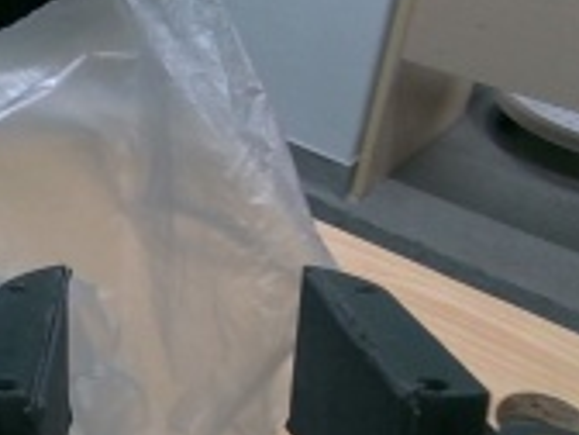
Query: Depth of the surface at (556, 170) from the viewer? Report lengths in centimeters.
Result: About 192.8 centimeters
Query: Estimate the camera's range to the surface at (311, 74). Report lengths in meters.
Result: About 1.631 meters
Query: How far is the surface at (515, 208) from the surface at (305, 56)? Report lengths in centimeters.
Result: About 55.9 centimeters
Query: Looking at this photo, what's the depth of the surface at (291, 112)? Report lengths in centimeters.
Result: About 169.9 centimeters
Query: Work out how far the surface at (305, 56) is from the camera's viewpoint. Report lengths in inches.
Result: About 63.8 inches
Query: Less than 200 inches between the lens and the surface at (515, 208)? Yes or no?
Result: Yes
